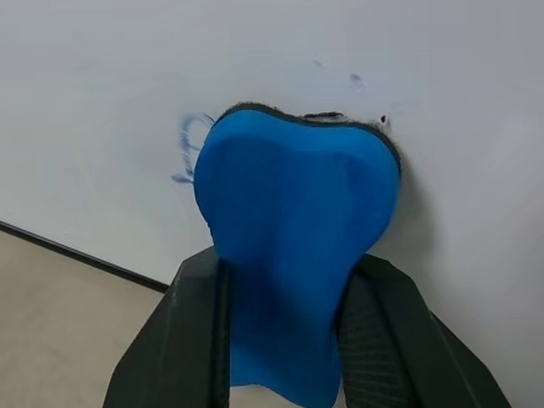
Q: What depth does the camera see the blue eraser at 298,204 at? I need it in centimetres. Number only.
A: 8.0
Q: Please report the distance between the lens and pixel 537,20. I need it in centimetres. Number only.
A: 6.8
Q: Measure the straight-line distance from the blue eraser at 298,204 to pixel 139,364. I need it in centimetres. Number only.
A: 3.5
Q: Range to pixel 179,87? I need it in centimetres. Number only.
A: 9.1
